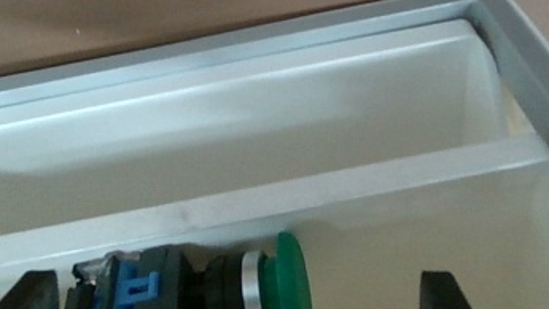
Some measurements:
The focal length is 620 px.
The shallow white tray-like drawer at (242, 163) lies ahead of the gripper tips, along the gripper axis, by 11.4 centimetres.
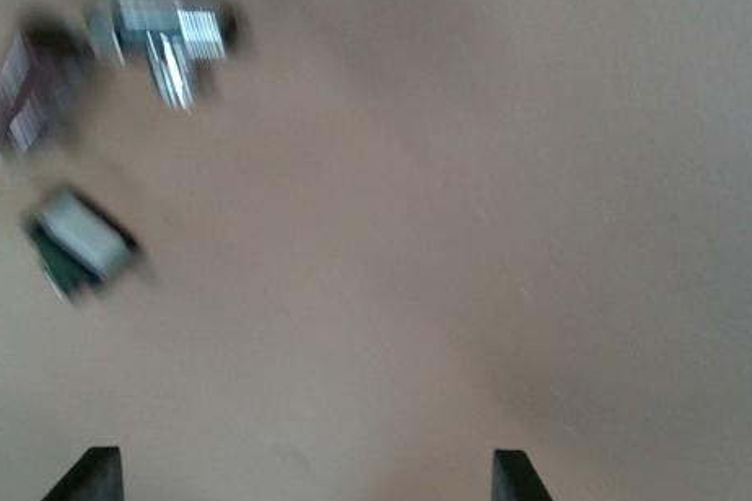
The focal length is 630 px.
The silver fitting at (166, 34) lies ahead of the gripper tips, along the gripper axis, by 8.9 centimetres.
